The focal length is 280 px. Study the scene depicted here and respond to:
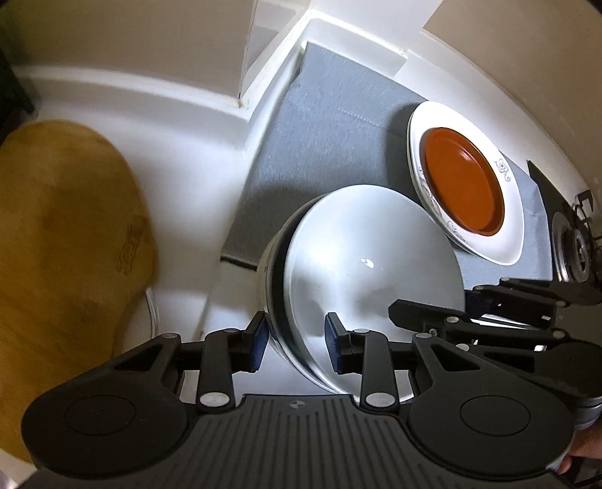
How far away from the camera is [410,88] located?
0.351m

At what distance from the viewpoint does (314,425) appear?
2.08 inches

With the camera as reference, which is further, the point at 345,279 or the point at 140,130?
the point at 140,130

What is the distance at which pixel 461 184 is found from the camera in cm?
30.5

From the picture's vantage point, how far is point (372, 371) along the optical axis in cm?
7.5

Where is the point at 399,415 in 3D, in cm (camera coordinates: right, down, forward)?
(2.4, 3.8, 5.6)

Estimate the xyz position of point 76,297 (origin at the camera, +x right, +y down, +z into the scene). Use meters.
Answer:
(-0.171, 0.035, 0.169)

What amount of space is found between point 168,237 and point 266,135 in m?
0.133

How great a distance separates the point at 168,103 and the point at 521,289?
0.997 ft

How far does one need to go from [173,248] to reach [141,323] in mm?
66

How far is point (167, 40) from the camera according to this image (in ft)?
0.472

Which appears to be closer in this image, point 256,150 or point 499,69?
point 256,150

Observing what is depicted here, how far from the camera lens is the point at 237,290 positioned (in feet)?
0.714

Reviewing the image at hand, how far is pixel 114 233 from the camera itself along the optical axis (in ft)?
0.621

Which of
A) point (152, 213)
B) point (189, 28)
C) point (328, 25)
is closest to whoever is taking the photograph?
point (189, 28)

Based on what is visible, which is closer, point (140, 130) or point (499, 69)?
point (140, 130)

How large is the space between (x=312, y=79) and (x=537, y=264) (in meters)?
0.439

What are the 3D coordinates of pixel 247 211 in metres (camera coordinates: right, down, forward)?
(-0.043, -0.034, 0.233)

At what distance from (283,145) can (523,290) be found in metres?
0.235

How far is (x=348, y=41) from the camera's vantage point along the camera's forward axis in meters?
0.298

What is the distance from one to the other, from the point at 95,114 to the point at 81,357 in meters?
0.231

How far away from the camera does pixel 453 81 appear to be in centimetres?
40.5

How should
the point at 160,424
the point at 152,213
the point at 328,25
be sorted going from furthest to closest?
1. the point at 328,25
2. the point at 152,213
3. the point at 160,424
